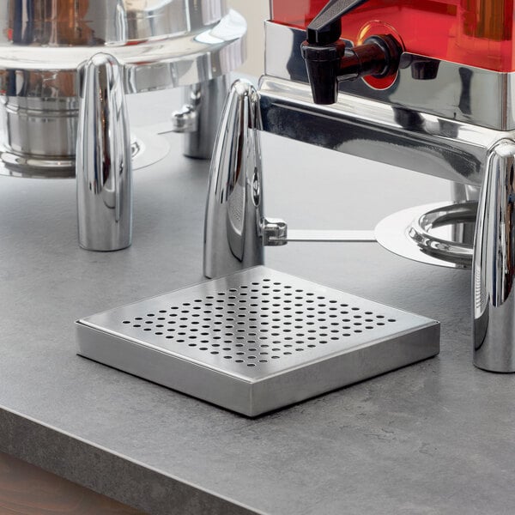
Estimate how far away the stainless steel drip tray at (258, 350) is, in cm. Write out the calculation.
Edge pixels: (77, 323), (440, 339)
True size ≈ 23.0 cm
Size in pixels = √((440 - 77)² + (339 - 323)²) = 363 px
Focal length ≈ 2470 px
Depth = focal length · true size / size in pixels = 2470 · 23.0 / 363 = 156.5 cm
